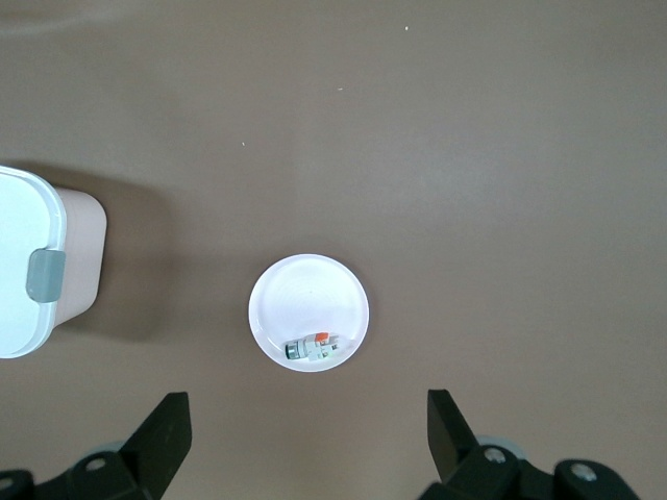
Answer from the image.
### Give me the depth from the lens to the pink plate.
Around 62.4 cm.

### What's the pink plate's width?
Around 18.5 cm.

